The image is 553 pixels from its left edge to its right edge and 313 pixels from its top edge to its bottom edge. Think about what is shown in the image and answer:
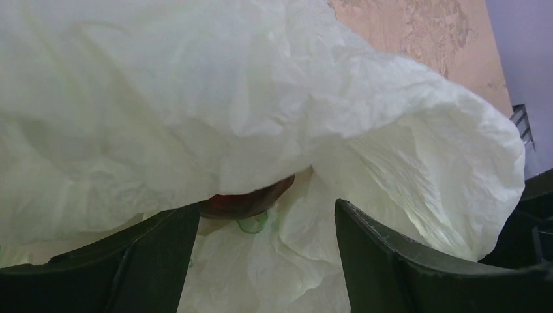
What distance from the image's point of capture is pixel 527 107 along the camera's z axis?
513mm

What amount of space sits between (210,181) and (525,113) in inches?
25.03

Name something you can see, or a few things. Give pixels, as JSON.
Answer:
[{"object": "dark red round fruit", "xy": [251, 199]}]

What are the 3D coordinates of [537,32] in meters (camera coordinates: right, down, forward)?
(0.413, -0.203, 0.448)

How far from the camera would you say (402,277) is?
69mm

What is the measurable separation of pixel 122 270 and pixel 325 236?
165 millimetres

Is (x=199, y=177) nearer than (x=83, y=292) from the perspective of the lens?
No

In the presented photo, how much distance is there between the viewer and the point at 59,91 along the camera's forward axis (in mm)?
123

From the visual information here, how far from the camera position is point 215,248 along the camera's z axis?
20.9 cm

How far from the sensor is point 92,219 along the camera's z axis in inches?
5.07

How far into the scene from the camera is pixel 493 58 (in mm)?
469

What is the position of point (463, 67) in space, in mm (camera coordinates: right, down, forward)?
(277, -138, 420)

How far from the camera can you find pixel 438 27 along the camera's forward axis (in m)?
0.39

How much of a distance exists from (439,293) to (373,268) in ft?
0.12

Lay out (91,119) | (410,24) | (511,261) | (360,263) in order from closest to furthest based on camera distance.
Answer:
(360,263)
(91,119)
(511,261)
(410,24)

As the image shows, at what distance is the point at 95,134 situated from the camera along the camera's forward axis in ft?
0.41

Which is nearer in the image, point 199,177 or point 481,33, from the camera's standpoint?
point 199,177

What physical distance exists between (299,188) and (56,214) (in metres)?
0.15
